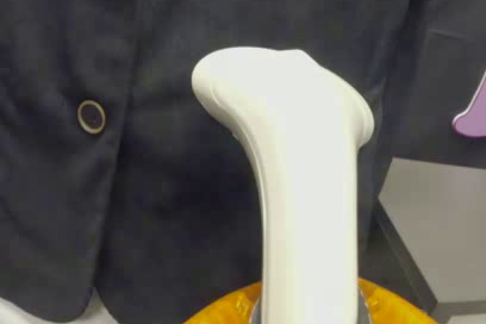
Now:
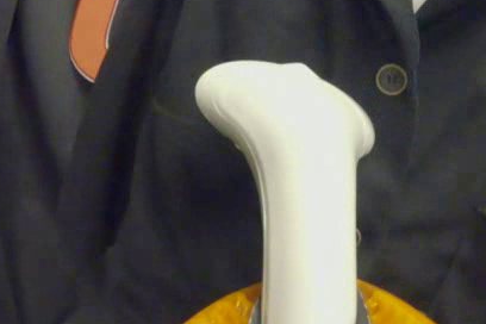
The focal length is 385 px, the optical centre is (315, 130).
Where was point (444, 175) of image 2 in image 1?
[186, 36]
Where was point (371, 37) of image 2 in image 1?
out of view
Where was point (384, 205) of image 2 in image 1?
[121, 76]
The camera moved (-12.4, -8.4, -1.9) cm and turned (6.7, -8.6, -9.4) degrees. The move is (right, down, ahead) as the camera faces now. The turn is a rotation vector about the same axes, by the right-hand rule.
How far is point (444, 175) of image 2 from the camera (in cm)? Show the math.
Same point in image 1: (186, 36)
Lens distortion: too large to triangulate
Estimated depth ≈ 25.3 cm
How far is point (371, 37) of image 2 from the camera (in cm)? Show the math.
Same point in image 1: out of view, so can't triangulate
Estimated depth ≈ 24.1 cm
